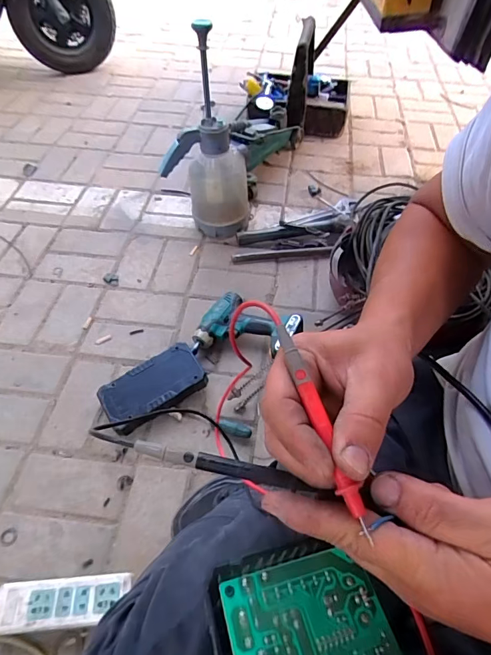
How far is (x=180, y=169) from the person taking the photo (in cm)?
116.5

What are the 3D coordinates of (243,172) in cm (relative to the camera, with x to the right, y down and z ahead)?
(-0.4, -39.0, 101.9)

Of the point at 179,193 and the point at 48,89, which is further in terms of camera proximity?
the point at 48,89

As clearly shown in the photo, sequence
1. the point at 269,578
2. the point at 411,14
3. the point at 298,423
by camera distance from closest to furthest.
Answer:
the point at 298,423
the point at 269,578
the point at 411,14

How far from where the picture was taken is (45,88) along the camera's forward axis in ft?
5.013

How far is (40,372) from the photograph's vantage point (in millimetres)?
825

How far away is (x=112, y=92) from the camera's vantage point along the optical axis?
5.085 feet

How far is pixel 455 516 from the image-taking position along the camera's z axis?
7.14 inches

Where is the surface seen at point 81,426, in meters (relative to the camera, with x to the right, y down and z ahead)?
(-0.307, 0.185, 0.761)

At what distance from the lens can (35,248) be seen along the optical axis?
1050 mm

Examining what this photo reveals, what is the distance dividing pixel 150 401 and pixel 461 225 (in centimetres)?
59.4

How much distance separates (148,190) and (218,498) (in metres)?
0.915

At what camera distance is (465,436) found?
12.76 inches

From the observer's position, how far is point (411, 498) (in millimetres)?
193

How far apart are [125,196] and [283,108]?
59.0cm

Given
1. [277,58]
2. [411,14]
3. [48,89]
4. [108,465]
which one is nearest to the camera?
[108,465]

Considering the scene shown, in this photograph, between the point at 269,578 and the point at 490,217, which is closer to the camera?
the point at 269,578

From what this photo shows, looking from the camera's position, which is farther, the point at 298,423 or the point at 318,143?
the point at 318,143

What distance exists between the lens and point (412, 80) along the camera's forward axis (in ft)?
5.643

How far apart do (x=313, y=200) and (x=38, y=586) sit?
42.05 inches

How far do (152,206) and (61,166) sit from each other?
35.1 cm

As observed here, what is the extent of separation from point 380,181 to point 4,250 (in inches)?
43.32

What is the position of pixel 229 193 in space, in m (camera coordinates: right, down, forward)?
(-0.040, -0.333, 1.009)
